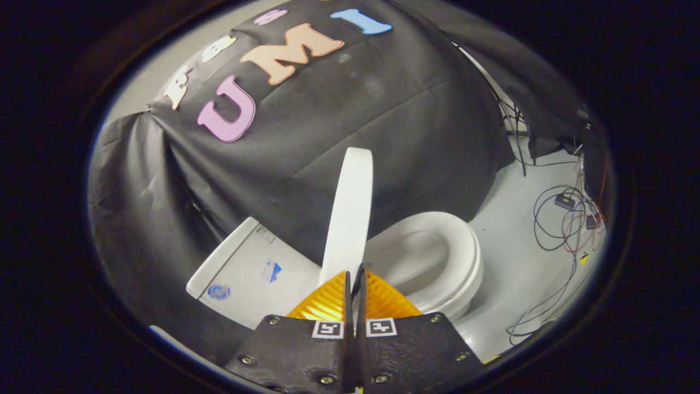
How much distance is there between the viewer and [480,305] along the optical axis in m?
0.433

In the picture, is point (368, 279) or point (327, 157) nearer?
point (368, 279)

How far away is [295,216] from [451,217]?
25.47 inches

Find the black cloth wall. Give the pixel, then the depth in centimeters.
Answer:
[328,137], 63.0 centimeters

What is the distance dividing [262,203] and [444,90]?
97.2 cm

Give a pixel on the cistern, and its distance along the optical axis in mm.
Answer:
[246,268], 347 mm

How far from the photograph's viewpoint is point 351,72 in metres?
0.502

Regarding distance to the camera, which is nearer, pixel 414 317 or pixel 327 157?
pixel 414 317

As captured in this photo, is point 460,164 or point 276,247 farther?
point 460,164

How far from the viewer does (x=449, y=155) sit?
64.2 centimetres

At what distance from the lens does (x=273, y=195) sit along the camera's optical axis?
2.423 ft

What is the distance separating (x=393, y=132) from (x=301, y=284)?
2.178 feet

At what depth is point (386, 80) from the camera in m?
0.513

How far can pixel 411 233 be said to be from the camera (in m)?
0.432

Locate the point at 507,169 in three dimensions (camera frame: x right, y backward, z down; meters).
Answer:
(0.973, -0.819, -0.252)

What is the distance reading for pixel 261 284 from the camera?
1.143ft

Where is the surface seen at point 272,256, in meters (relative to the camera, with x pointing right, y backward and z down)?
(-0.233, -0.450, 0.169)

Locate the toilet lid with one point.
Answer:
(350, 213)

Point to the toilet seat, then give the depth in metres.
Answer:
(459, 257), 0.282 metres

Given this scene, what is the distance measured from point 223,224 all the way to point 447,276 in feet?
2.709

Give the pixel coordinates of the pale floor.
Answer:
(519,262)

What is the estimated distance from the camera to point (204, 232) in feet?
1.781
